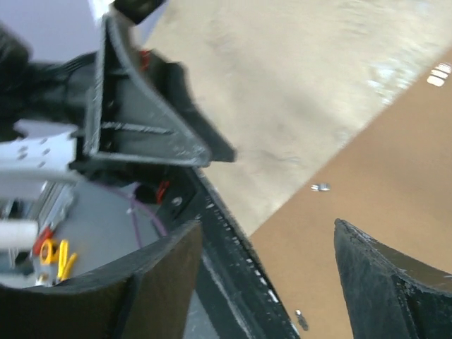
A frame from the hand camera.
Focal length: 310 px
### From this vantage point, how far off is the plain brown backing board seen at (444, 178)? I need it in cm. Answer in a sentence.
The depth is 29.2 cm.

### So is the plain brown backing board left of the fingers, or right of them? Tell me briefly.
Right, no doubt.

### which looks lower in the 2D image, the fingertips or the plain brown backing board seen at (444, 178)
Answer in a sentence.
The fingertips are lower in the 2D image.

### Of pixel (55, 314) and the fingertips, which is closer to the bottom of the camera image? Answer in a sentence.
Pixel (55, 314) is closer to the bottom edge than the fingertips.

